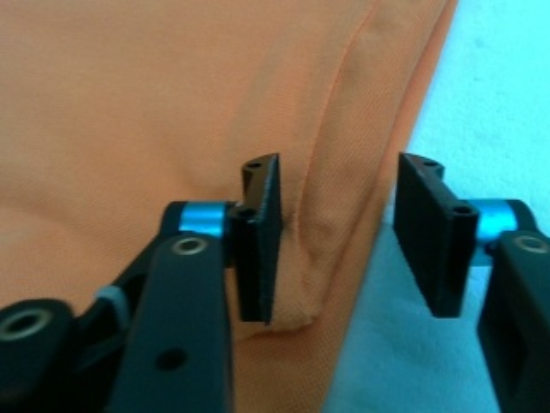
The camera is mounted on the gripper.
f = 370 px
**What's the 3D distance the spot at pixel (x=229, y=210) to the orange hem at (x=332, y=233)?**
Around 4 cm.

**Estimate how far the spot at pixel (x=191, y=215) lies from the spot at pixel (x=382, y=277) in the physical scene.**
Around 5 cm.

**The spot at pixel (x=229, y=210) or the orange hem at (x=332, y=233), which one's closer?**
The spot at pixel (x=229, y=210).

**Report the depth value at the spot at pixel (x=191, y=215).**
Around 9 cm.

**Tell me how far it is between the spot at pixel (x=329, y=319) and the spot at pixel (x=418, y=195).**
Around 4 cm.

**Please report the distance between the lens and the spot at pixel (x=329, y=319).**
Around 10 cm.

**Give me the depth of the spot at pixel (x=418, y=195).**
Around 9 cm.

